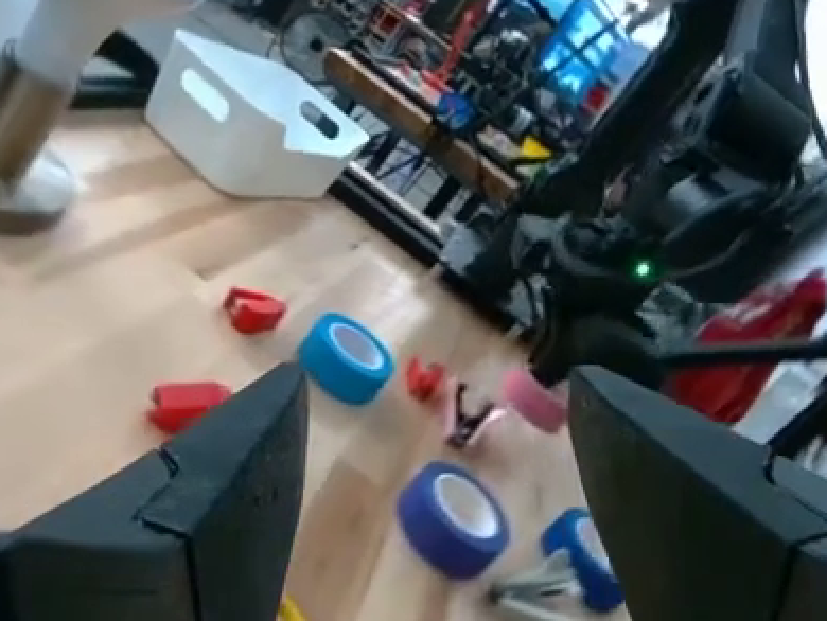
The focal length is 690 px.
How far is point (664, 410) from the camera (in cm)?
8.5
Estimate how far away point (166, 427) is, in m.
0.336
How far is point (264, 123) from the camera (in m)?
0.574
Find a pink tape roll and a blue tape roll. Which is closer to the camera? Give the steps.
Pink tape roll: pixel (533, 401), depth ≈ 53.6 cm
Blue tape roll: pixel (452, 520), depth ≈ 37.5 cm
Comparison: 37.5 < 53.6
Answer: blue tape roll
